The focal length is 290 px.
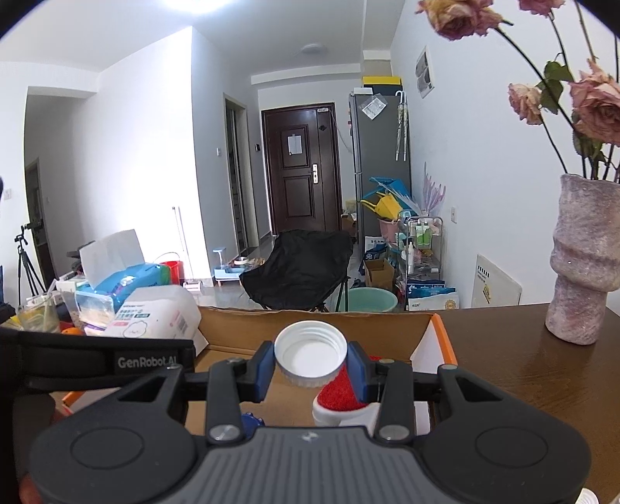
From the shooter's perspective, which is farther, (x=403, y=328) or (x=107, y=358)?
(x=403, y=328)

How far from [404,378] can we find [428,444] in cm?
3.4

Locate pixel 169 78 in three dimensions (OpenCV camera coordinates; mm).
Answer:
(-1376, -1944, 2035)

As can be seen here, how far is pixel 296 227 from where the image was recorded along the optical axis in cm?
467.5

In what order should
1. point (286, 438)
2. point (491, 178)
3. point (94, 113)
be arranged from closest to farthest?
point (286, 438) → point (491, 178) → point (94, 113)

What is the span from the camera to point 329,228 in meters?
4.603

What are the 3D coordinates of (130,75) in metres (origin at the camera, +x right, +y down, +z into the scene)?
(-1.924, -2.165, 2.017)

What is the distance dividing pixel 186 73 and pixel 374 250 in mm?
2506

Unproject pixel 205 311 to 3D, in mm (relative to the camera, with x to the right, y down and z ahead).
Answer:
(-142, 43, 368)

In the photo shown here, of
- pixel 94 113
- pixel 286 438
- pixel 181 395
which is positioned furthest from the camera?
pixel 94 113

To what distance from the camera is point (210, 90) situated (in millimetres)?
2466

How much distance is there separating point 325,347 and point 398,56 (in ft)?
10.698

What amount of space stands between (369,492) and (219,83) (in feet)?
11.988

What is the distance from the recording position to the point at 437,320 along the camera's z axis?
27.9 cm

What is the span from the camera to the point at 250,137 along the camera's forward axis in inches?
150.36

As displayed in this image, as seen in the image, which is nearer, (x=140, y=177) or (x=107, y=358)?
(x=107, y=358)

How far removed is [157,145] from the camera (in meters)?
2.281

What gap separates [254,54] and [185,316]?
4.067 meters

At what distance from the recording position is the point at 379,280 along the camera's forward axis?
82.14 inches

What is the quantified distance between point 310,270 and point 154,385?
1.538 meters

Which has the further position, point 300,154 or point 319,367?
point 300,154

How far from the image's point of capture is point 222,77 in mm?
2711

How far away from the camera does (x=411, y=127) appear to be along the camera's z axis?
7.690 ft
